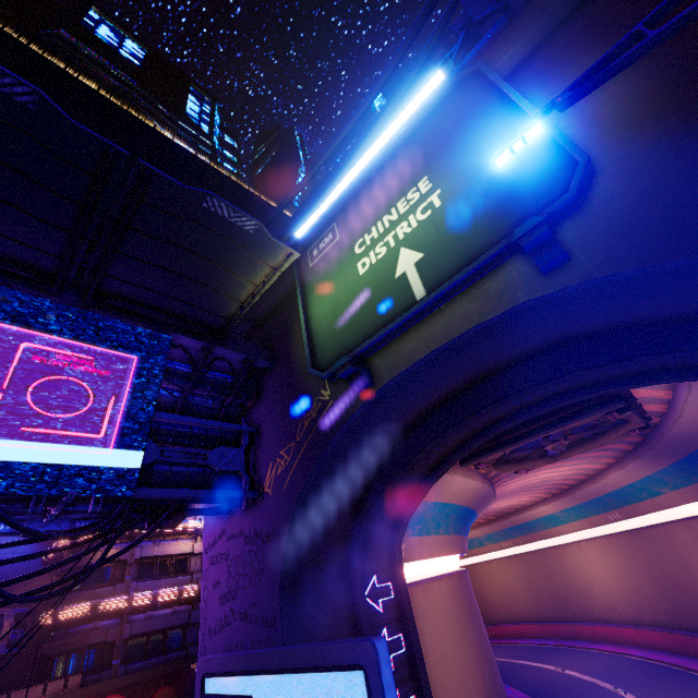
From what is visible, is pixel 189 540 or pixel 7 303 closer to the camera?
pixel 7 303

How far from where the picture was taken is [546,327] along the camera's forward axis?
778cm

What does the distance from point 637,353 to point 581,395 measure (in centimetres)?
264

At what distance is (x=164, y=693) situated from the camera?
2347 centimetres

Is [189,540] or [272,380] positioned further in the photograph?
[189,540]

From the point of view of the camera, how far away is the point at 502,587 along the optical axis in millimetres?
41875

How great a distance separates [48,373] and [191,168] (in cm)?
7054

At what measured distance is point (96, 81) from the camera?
70938 mm

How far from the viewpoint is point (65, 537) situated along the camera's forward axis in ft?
25.0

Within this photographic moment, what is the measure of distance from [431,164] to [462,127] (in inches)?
41.3

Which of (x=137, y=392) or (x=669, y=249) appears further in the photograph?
(x=137, y=392)

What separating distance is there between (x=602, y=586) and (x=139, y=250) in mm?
42828

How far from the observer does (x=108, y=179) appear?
7238 millimetres

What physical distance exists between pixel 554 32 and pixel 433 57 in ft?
103

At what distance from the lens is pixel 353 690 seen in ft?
15.9

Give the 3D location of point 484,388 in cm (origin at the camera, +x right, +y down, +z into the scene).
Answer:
(373, 109, 959)

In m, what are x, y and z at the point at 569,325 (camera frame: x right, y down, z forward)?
(4.87, -0.52, 7.70)

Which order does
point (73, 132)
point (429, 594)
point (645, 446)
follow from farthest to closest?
point (645, 446)
point (429, 594)
point (73, 132)

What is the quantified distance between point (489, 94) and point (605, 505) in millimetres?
32738

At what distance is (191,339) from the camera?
35.9 ft

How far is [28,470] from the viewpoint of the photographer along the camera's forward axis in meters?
7.45

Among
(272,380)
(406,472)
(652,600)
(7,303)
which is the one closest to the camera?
(7,303)

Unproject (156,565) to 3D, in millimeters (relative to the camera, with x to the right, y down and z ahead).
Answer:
(-15090, 16971, 27359)
